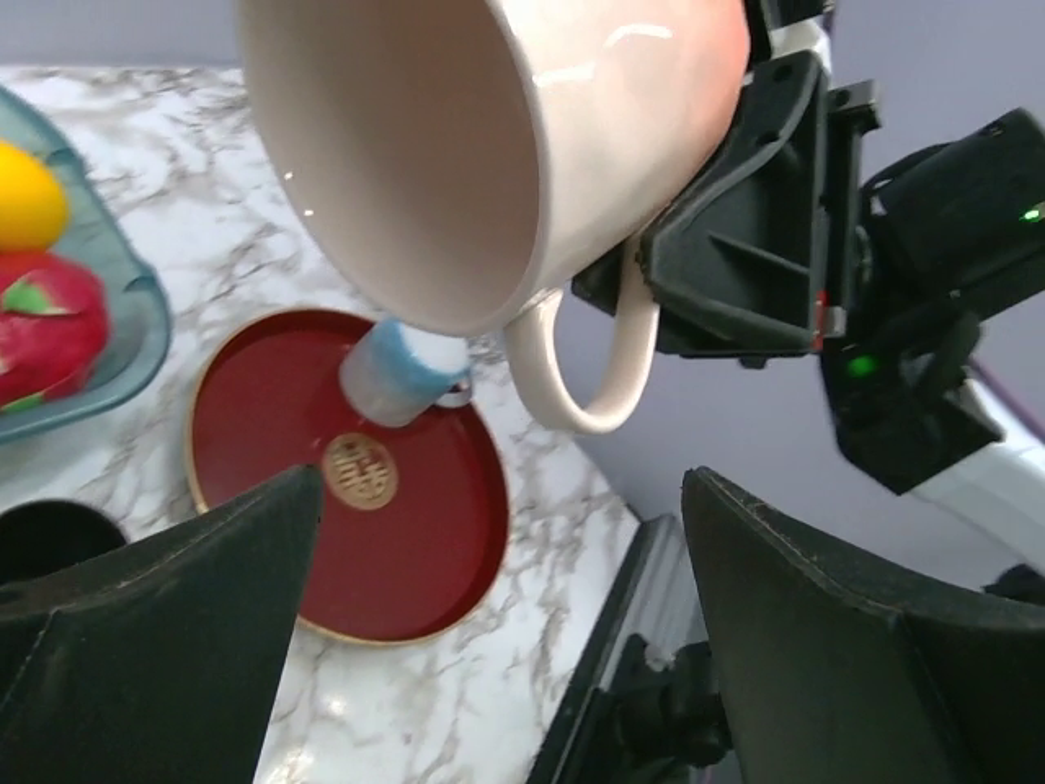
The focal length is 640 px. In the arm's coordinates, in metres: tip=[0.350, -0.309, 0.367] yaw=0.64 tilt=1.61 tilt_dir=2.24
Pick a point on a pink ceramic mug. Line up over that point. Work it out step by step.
Pink ceramic mug: pixel (466, 147)
Where the gripper would land: (87, 761)
Offset right in the image ≈ -0.037 m, ignoring height (the point only appears right of the landing spot because of the viewpoint)
Offset up in the image ≈ 0.074 m
Image right, in the arm's axes = (cos(yaw), sin(yaw)) = (cos(0.64), sin(0.64)) = (0.802, 0.597)
Image up, in the arm's axes = (-sin(yaw), cos(yaw)) = (-0.597, 0.802)
Move = offset right · image right + offset up · image up = -0.037 · (0.802, 0.597) + 0.074 · (-0.597, 0.802) = (-0.074, 0.037) m
New position = tip + move = (0.350, -0.309) + (-0.074, 0.037) = (0.276, -0.272) m
Distance to move = √((-0.074)² + 0.037²) = 0.083 m
Lined up to begin with (within 0.02 m)? 0.083 ≥ 0.02, so no
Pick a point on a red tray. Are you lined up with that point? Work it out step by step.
Red tray: pixel (412, 543)
Where the gripper would land: (87, 761)
Offset right in the image ≈ 0.174 m
Offset up in the image ≈ 0.196 m
Image right, in the arm's axes = (cos(yaw), sin(yaw)) = (cos(0.64), sin(0.64)) = (0.802, 0.597)
Image up, in the arm's axes = (-sin(yaw), cos(yaw)) = (-0.597, 0.802)
Move = offset right · image right + offset up · image up = 0.174 · (0.802, 0.597) + 0.196 · (-0.597, 0.802) = (0.023, 0.261) m
New position = tip + move = (0.350, -0.309) + (0.023, 0.261) = (0.373, -0.048) m
Distance to move = √(0.023² + 0.261²) = 0.262 m
Lined up (within 0.02 m)? 0.262 ≥ 0.02, so no
